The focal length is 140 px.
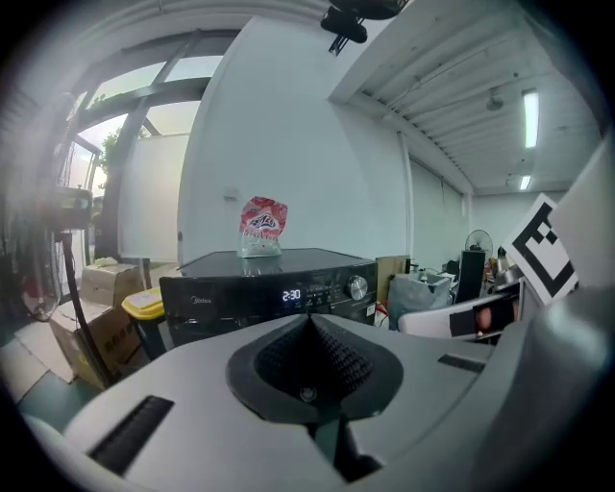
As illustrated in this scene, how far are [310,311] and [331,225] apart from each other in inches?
39.77

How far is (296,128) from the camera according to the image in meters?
1.100

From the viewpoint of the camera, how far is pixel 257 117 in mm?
968

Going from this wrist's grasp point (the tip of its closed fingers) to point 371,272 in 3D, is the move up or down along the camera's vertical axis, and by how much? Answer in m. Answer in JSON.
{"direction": "down", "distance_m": 0.034}

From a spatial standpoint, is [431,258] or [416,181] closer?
[416,181]

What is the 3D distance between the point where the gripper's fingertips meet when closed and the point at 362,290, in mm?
329

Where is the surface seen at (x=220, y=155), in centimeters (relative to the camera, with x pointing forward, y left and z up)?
(90.4, 66.6, 68.3)

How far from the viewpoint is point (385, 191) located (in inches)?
60.14

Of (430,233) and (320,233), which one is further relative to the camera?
(430,233)

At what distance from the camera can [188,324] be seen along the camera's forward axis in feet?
0.848

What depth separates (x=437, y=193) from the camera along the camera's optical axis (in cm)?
236.0

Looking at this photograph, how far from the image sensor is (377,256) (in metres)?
1.505

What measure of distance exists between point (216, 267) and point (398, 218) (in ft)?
6.280

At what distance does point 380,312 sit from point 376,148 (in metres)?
1.760

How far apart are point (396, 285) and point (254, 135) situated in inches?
80.34

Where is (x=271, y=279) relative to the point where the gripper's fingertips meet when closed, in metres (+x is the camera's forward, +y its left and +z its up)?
(0.206, 0.090, -0.024)

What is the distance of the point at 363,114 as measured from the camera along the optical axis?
4.529ft

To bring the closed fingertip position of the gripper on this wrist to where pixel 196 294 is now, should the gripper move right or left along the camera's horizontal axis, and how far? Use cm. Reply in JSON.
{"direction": "left", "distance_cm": 25.6}

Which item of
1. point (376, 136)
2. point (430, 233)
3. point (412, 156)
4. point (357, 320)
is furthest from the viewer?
point (430, 233)

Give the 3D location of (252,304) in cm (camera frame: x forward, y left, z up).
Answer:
(30.3, 12.6, -13.5)

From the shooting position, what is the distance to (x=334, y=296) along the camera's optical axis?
1.227 ft

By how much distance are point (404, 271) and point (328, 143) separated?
170.7 centimetres

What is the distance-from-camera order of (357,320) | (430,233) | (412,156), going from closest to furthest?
(357,320), (412,156), (430,233)

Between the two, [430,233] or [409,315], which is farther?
[430,233]

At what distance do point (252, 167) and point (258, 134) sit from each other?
319mm

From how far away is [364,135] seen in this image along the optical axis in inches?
54.68

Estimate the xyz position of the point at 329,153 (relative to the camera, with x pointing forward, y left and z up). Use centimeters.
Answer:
(123.1, -19.8, 86.5)
